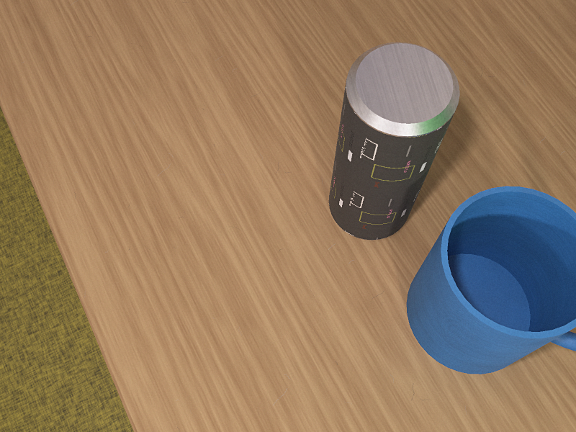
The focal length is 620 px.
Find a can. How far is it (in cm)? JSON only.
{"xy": [389, 136], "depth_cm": 28.1}
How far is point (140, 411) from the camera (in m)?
0.354
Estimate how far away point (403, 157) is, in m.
0.296
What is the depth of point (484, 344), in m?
0.305
